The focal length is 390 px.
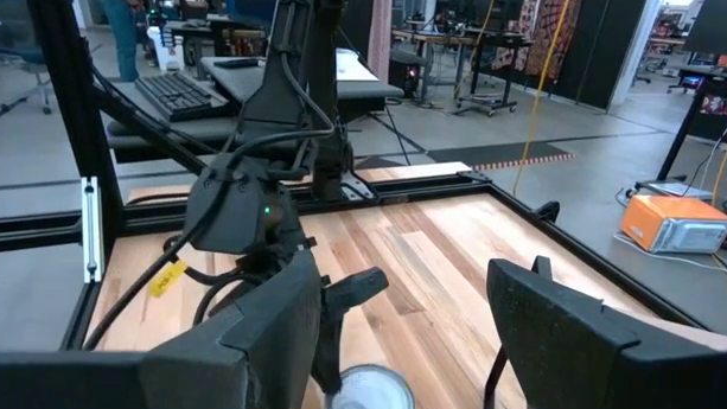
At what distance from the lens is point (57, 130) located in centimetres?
339.2

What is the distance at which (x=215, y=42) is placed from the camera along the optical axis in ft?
10.88

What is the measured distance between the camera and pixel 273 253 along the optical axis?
344 mm

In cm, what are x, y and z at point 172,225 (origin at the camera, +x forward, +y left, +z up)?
(64.1, 31.6, -3.5)

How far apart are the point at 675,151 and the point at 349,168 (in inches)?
128.71

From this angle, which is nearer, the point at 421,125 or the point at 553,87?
the point at 421,125

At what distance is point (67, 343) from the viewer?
0.43 meters

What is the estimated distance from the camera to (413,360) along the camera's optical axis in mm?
444

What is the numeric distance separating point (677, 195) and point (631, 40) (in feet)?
10.97

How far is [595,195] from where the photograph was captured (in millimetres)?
2989

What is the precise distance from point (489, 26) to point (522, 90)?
1.59 meters

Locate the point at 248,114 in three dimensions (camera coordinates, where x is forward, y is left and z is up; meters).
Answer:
(0.363, 0.108, 0.085)

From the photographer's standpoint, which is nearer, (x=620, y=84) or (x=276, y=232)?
(x=276, y=232)

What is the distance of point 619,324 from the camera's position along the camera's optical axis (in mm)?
65

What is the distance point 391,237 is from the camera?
2.207 ft

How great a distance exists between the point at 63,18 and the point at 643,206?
2876 mm

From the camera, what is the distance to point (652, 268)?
216.9 centimetres

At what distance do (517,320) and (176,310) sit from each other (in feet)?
1.64

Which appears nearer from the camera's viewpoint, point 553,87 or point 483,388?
point 483,388

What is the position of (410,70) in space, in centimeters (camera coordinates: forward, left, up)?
(512.6, -63.9, 179.5)

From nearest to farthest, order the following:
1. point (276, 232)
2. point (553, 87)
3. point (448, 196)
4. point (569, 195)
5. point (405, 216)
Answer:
point (276, 232) → point (405, 216) → point (448, 196) → point (569, 195) → point (553, 87)

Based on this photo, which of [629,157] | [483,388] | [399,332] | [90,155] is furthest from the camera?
[629,157]

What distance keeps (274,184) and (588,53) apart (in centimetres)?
642.8
